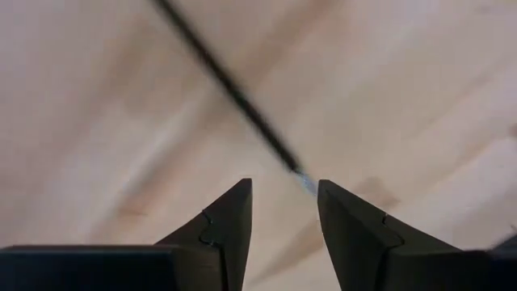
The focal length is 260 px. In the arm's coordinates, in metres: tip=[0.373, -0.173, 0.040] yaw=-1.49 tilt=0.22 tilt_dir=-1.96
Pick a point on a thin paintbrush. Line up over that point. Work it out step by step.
Thin paintbrush: pixel (218, 71)
Where the gripper would land: (268, 160)
Gap right in the image ≈ -0.022 m
Gap up in the image ≈ 0.046 m
Image right, in the arm's axes = (cos(yaw), sin(yaw)) = (cos(-1.49), sin(-1.49)) = (0.081, -0.997)
Image up, in the arm's axes = (-sin(yaw), cos(yaw)) = (0.997, 0.081)
Move = gap right × image right + gap up × image up = -0.022 × (0.081, -0.997) + 0.046 × (0.997, 0.081) = (0.044, 0.026) m
New position = tip + move = (0.373, -0.173) + (0.044, 0.026) = (0.417, -0.147) m
Distance to move = √(0.044² + 0.026²) = 0.051 m
Lined up to begin with (within 0.02 m)? 0.051 ≥ 0.02, so no
